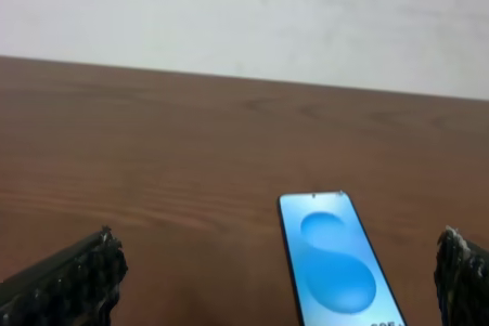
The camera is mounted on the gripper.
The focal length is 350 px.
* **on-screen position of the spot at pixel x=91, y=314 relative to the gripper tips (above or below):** below
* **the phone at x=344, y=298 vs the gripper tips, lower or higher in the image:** lower
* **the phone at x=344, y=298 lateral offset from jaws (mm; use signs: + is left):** -46
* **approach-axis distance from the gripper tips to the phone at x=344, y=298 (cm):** 11
